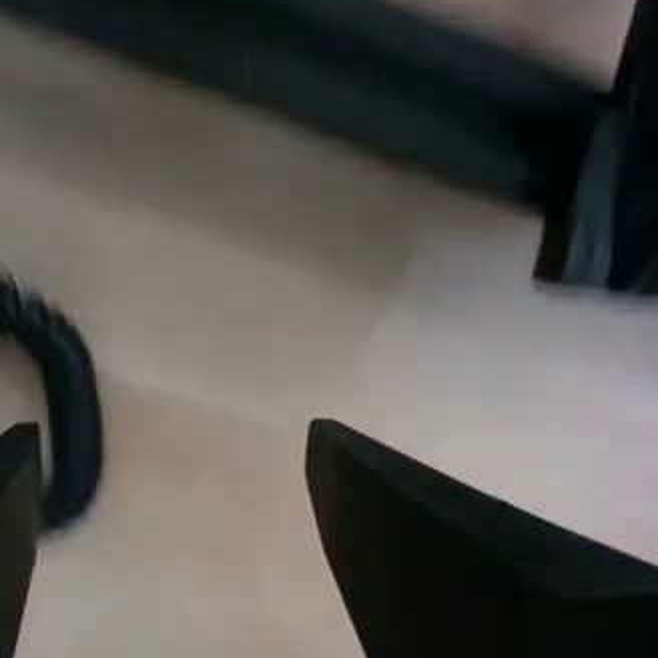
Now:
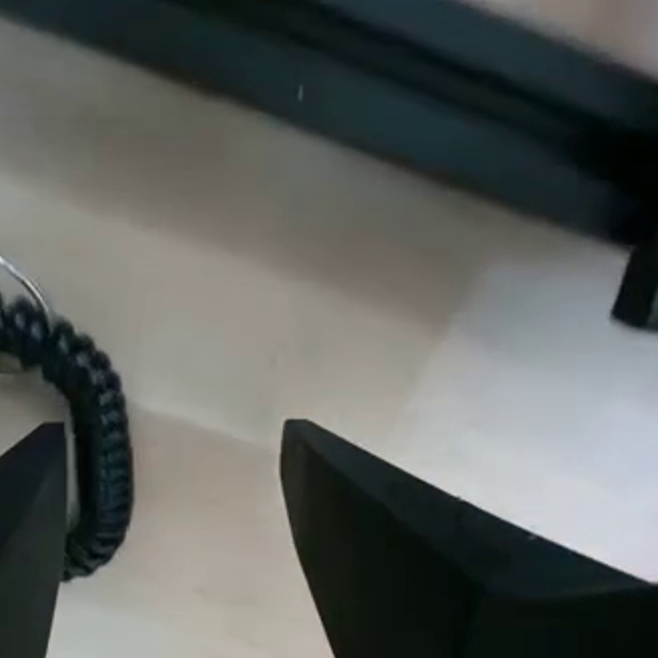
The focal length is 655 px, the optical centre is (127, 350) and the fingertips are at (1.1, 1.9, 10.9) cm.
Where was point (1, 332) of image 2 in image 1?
out of view
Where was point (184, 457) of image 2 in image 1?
[152, 419]
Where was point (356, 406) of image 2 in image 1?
[307, 370]
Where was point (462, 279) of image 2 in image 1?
[402, 251]
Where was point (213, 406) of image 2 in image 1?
[177, 371]
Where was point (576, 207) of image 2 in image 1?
[496, 180]
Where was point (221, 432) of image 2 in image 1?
[185, 396]
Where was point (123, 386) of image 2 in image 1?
[92, 355]
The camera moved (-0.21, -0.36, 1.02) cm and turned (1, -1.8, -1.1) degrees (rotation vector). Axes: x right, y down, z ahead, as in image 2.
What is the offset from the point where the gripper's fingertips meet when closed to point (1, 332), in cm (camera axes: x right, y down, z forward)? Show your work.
In image 1: out of view, so can't triangulate
Estimated depth ≈ 11.1 cm
Right of the camera = (x − centre x) × depth / focal length = (1 − 127) × 11.1 / 655 = -2.1 cm
Down from the camera = (y − centre y) × depth / focal length = (332 − 350) × 11.1 / 655 = -0.3 cm
From the fingertips = (right, down, depth) − fingertips = (-2.1, -0.3, 11.1) − (1.1, 1.9, 10.9) = (-3.2, -2.2, 0.2) cm
Would the fingertips close on that exact spot? no
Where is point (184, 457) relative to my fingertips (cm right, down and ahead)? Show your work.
In image 1: (152, 419)
Lens distortion: small
Without the rotation = (152, 419) rotated by (-1, 1.8, 1.1) degrees = (171, 431)
Shift in y = 431 − 457 = -26 px
Pixels from centre = 431 − 350 = 81 px
Depth = (focal length × move down − pixels from centre × move ahead) / shift = (655 × (-0.36) − 81 × 1.02) / (-26) = (-235.8 − 82.62) / (-26) = -318.42 / (-26) = 12.2 cm
Right of the camera = (x − centre x) × depth / focal length = (184 − 127) × 12.2 / 655 = 1.1 cm
Down from the camera = (y − centre y) × depth / focal length = (457 − 350) × 12.2 / 655 = 2.0 cm
From the fingertips = (right, down, depth) − fingertips = (1.1, 2.0, 12.2) − (1.1, 1.9, 10.9) = (0.0, 0.1, 1.3) cm
Would the fingertips close on that exact spot? maybe
